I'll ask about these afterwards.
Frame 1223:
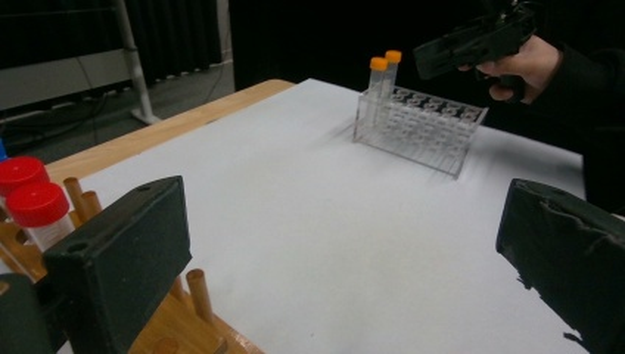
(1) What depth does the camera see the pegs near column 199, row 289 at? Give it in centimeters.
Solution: 18.2 centimeters
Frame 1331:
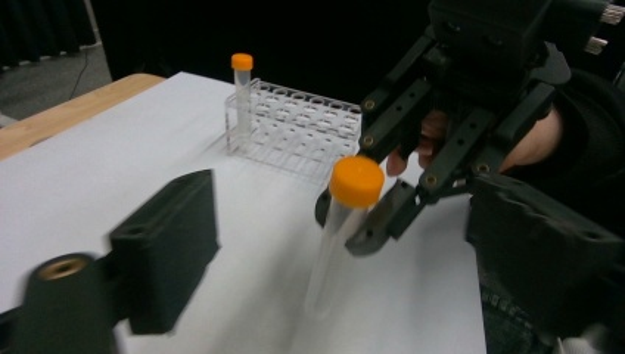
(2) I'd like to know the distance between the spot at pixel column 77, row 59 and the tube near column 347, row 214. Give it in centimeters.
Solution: 253.9 centimeters
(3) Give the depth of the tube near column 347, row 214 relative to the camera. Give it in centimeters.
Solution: 13.3 centimeters
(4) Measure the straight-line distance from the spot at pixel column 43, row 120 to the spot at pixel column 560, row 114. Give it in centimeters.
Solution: 58.6 centimeters
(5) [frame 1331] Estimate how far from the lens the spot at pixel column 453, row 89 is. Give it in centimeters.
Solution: 16.5 centimeters
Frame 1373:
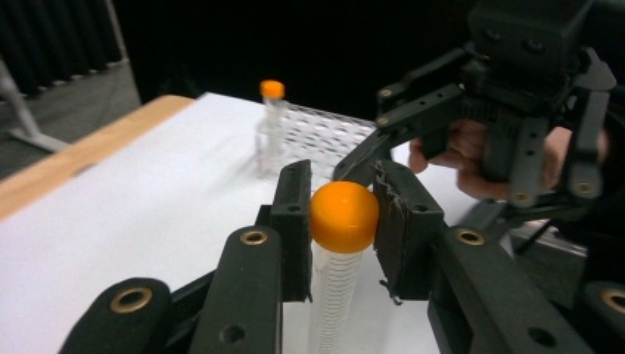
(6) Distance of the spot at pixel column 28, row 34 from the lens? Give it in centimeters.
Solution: 173.0 centimeters
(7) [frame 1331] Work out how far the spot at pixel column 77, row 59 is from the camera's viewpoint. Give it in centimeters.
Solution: 202.5 centimeters
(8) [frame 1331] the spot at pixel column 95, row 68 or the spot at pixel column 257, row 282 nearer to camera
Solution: The spot at pixel column 257, row 282
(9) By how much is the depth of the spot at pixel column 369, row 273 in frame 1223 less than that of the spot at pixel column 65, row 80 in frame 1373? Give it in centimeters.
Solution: 170.6 centimeters
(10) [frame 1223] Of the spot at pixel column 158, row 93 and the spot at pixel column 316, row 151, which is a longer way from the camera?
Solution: The spot at pixel column 158, row 93
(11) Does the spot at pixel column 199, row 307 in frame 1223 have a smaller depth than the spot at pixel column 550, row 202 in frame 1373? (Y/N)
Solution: N
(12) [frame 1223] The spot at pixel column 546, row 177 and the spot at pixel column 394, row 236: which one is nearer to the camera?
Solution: The spot at pixel column 394, row 236
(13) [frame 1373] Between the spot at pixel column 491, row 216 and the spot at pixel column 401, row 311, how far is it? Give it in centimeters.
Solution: 16.8 centimeters
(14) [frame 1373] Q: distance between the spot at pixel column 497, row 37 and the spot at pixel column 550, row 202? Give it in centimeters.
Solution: 8.6 centimeters
